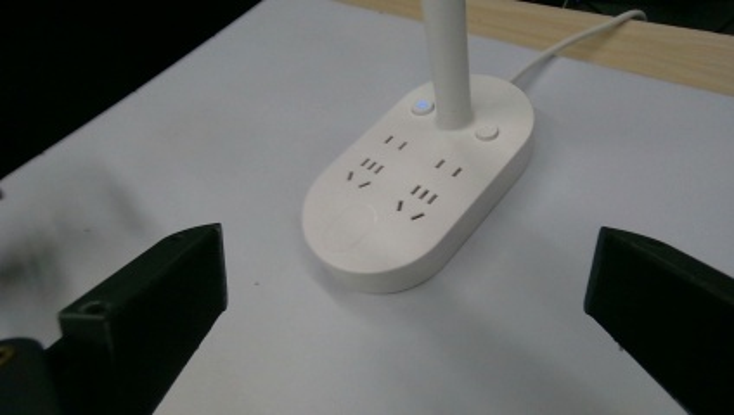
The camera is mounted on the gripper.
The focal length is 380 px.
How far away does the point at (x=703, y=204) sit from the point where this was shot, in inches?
8 inches, roughly.
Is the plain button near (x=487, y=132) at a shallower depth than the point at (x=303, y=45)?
Yes
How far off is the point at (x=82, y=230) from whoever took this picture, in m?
It's 0.34 meters away.
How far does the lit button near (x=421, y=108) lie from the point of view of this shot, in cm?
27 centimeters from the camera.
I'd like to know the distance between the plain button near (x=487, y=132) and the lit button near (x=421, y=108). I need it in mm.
My estimate is 53 millimeters.
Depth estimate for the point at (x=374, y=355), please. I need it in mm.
Looks like 208 millimeters.
